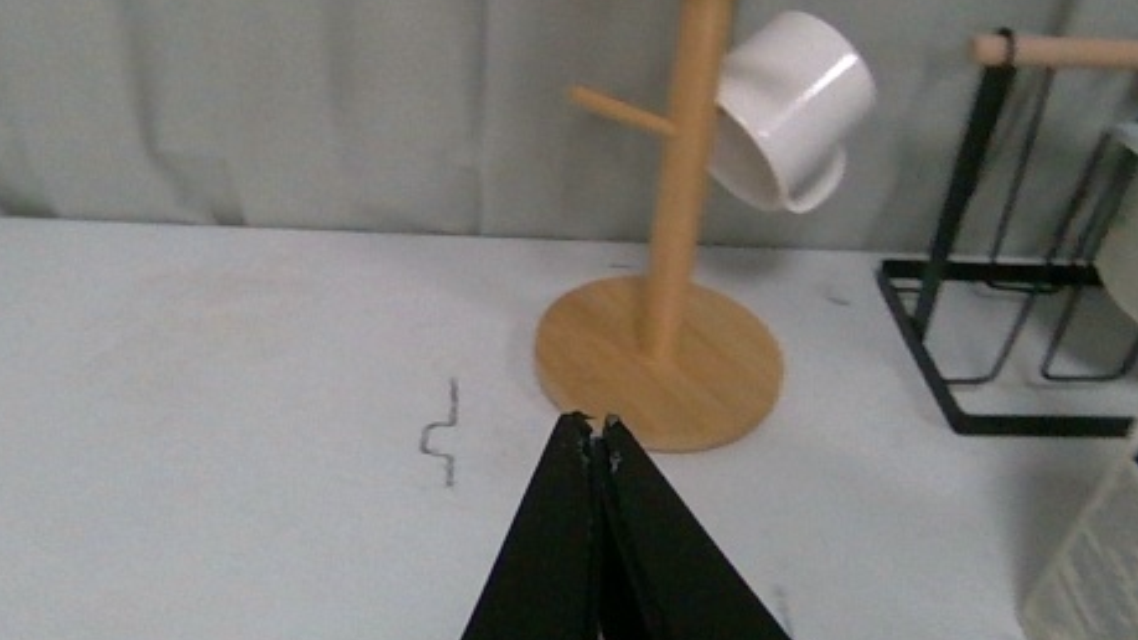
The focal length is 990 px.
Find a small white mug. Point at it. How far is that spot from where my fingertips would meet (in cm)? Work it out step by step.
Where the fingertips would meet: pixel (567, 423), depth ~ 10.2 cm
Small white mug: pixel (797, 88), depth ~ 43.4 cm
Forward = object depth - fingertip depth = 43.4 - 10.2 = 33.2 cm
Right of the fingertips ~ 13.0 cm
Down from the fingertips ~ -7.7 cm
Distance = sqrt(forward**2 + right**2 + down**2) = sqrt(33.2**2 + 13.0**2 + (-7.7)**2) = 36.5 cm
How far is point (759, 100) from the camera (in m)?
0.43
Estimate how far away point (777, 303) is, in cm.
56.1
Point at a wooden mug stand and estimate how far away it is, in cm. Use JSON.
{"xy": [655, 348], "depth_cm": 49.5}
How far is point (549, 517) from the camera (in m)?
0.08
